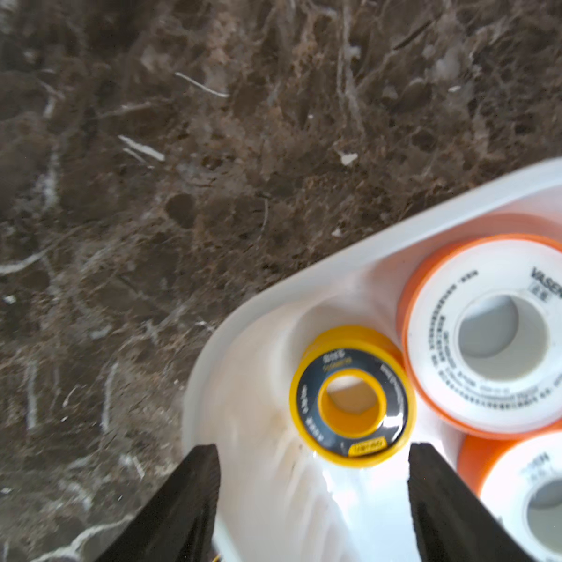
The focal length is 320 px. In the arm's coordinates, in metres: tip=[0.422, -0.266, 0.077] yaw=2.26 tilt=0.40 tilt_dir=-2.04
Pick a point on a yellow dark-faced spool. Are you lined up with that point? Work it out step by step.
Yellow dark-faced spool: pixel (357, 439)
Going straight down, the gripper lands at: (327, 395)
Gap right in the image: about 0.012 m
Gap up in the image: about -0.018 m
Image right, in the arm's axes = (cos(yaw), sin(yaw)) = (cos(2.26), sin(2.26)) = (-0.636, 0.772)
Image up, in the arm's axes = (-sin(yaw), cos(yaw)) = (-0.772, -0.636)
Move = gap right * image right + gap up * image up = 0.012 * (-0.636, 0.772) + (-0.018) * (-0.772, -0.636) = (0.006, 0.021) m
Target = tip + move = (0.422, -0.266) + (0.006, 0.021) = (0.428, -0.245) m
Distance to move = sqrt(0.006^2 + 0.021^2) = 0.022 m
Lined up (within 0.02 m)? 0.022 >= 0.02, so no
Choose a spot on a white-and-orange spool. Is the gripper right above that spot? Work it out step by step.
White-and-orange spool: pixel (513, 289)
Going straight down, the gripper lands at: (327, 395)
Gap right in the image: about 0.067 m
Gap up in the image: about 0.046 m
Image right, in the arm's axes = (cos(yaw), sin(yaw)) = (cos(2.26), sin(2.26)) = (-0.636, 0.772)
Image up, in the arm's axes = (-sin(yaw), cos(yaw)) = (-0.772, -0.636)
Move = gap right * image right + gap up * image up = 0.067 * (-0.636, 0.772) + 0.046 * (-0.772, -0.636) = (-0.078, 0.022) m
Target = tip + move = (0.422, -0.266) + (-0.078, 0.022) = (0.344, -0.244) m
Distance to move = sqrt((-0.078)^2 + 0.022^2) = 0.081 m
Lined up (within 0.02 m)? 0.081 >= 0.02, so no
